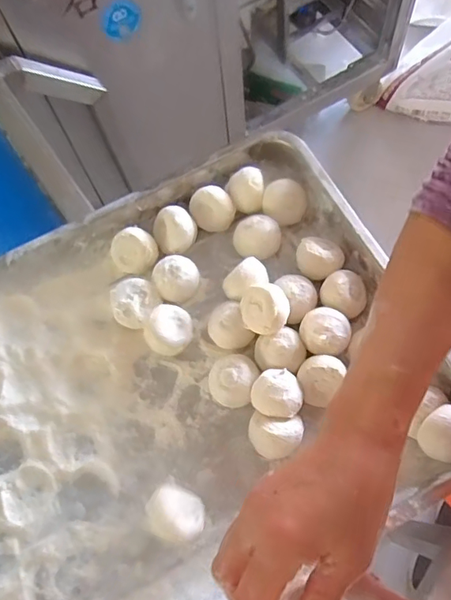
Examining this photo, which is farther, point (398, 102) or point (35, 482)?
point (398, 102)

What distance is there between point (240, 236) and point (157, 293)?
0.10 meters

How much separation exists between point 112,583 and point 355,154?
50.11 inches

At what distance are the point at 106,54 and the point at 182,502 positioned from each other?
83.2cm

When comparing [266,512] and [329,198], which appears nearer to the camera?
[266,512]

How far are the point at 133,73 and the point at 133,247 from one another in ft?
2.16

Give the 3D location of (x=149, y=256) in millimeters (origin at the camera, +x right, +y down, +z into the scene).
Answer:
(-75, -43, 502)

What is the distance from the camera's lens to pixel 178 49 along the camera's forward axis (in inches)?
39.68

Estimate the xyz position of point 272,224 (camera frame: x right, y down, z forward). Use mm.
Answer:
(47, -74, 488)

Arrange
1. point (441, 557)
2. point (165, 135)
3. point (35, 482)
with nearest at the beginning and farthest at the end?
point (35, 482) < point (441, 557) < point (165, 135)

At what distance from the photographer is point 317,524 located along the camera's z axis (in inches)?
9.89

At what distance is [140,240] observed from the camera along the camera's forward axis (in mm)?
497

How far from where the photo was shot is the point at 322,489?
0.26 metres

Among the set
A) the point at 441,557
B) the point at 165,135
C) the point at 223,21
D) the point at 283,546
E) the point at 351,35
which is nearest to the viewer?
the point at 283,546

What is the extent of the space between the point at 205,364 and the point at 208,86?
0.83 m

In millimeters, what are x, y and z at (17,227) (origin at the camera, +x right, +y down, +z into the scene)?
(-234, -82, 583)

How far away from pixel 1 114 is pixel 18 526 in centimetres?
47.3

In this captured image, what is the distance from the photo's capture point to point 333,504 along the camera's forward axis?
25.6 centimetres

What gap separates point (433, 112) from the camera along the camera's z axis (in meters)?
1.37

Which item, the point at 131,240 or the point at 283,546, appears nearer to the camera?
the point at 283,546

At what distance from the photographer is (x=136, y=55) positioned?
0.97m

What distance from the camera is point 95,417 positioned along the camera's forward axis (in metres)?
0.47

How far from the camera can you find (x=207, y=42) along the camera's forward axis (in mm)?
1010
